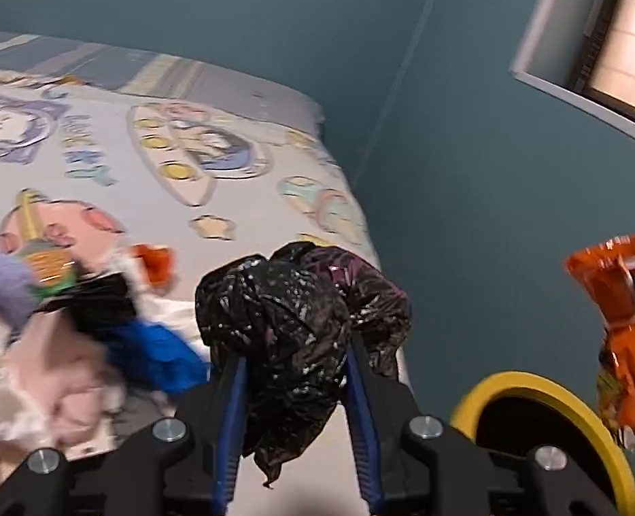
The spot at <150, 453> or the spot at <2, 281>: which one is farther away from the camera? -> The spot at <2, 281>, it's more distant.
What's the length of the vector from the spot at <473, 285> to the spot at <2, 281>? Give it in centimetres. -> My estimate is 88.0 centimeters.
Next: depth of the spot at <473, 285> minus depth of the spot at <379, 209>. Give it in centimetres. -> -65.2 centimeters, approximately.
